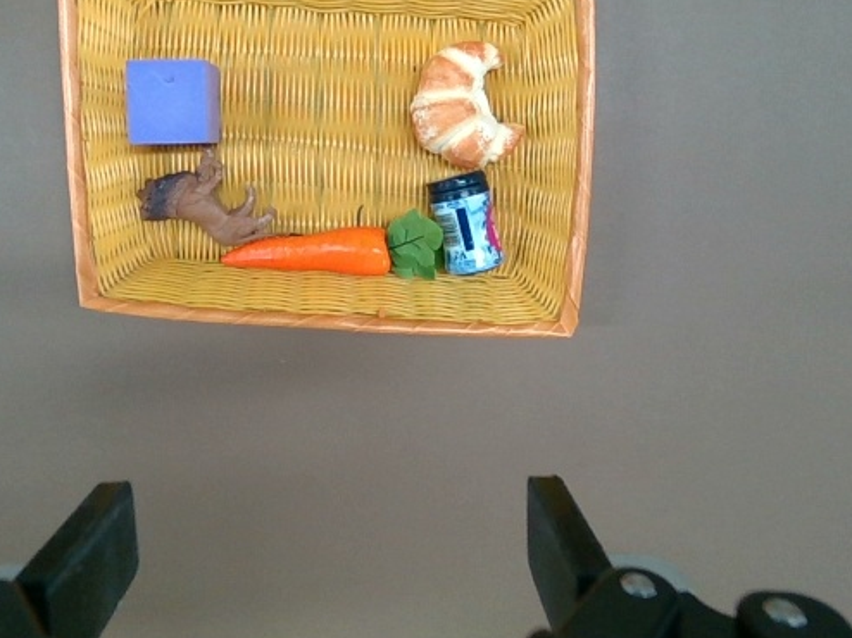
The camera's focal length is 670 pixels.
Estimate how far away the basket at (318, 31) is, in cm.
50.1
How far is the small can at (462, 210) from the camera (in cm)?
53.3
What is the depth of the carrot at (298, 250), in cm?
56.3
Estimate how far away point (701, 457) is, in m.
0.59
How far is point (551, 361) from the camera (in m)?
0.58
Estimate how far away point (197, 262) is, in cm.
56.6
